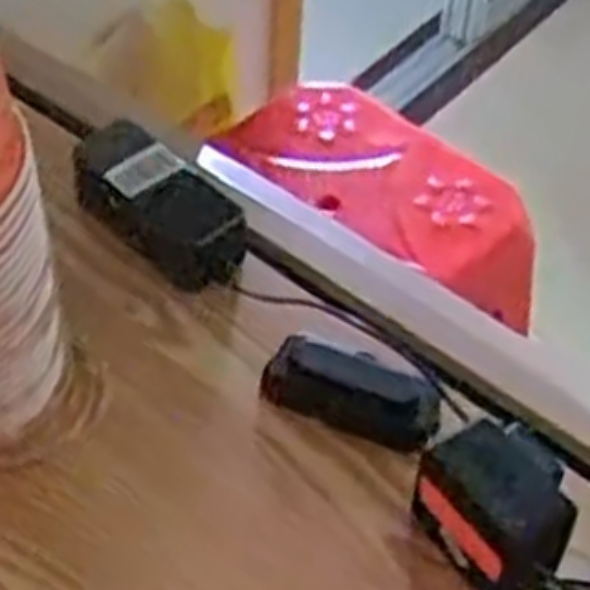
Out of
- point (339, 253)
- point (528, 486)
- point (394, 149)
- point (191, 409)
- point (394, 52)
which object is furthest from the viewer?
point (394, 52)

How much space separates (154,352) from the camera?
2.601 feet

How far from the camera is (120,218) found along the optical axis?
2.713ft

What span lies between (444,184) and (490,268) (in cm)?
8.7

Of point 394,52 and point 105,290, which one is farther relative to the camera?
point 394,52

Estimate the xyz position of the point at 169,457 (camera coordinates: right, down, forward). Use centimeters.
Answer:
(-7.7, 9.9, 75.2)

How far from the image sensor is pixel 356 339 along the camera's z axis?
77.1 cm

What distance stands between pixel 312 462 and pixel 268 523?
47 millimetres

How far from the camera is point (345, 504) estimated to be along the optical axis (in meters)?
0.727

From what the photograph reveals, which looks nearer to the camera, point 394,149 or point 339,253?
point 339,253

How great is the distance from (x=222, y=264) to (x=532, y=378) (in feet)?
0.687

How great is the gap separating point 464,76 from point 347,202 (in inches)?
54.29

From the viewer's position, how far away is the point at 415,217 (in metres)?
1.129

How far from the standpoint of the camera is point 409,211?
113.5 cm

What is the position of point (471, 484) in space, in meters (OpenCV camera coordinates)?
(0.094, 0.101, 0.668)

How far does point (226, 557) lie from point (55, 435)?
5.35 inches

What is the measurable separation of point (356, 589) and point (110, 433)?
181mm

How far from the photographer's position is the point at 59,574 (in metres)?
0.689

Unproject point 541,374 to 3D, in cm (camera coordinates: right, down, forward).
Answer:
(15.4, 5.0, 79.3)

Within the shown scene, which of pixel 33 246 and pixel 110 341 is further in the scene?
pixel 110 341

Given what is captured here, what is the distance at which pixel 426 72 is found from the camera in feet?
8.268

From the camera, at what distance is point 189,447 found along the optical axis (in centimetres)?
75.9

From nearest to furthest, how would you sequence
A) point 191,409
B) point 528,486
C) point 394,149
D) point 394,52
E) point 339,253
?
point 528,486 → point 191,409 → point 339,253 → point 394,149 → point 394,52
